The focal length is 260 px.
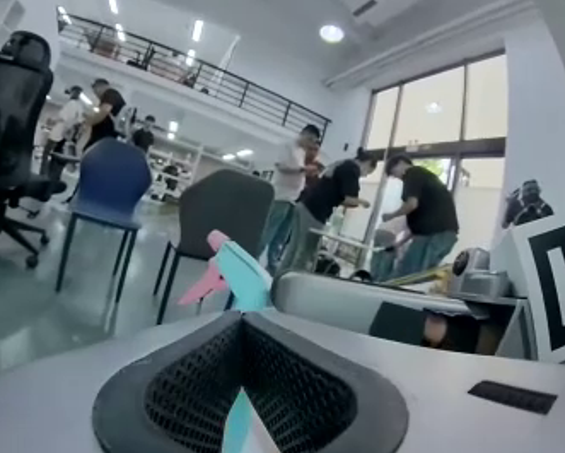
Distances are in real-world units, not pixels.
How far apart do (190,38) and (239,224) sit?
263.95 inches

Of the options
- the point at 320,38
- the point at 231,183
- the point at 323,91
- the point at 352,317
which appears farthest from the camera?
the point at 323,91

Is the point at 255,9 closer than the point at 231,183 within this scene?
No

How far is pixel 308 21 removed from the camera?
480.1 centimetres

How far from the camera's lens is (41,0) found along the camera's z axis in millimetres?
1360

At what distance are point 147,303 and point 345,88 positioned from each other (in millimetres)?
6693

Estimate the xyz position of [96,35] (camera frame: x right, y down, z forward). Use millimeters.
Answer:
(-4011, -4195, 3801)

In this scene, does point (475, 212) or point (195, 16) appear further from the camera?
point (195, 16)

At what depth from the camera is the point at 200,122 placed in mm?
5262

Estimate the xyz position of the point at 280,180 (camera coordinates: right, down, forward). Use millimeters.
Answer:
(-10, -438, 2453)

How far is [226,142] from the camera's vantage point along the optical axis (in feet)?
19.346

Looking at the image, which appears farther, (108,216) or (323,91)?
(323,91)

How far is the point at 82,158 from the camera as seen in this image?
1118 millimetres

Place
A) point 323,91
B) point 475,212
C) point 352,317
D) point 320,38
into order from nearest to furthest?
1. point 352,317
2. point 475,212
3. point 320,38
4. point 323,91

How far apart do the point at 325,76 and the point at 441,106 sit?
3328 millimetres

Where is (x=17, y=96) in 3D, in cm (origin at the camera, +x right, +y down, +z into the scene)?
(-112.9, -53.3, 66.6)

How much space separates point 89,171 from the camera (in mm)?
1153

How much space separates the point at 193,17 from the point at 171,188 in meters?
4.223

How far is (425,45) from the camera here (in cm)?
387.5

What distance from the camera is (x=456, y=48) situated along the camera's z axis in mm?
3705

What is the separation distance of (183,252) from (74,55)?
5532 mm

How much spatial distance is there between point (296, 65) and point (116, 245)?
6226 millimetres

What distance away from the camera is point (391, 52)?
14.242 ft
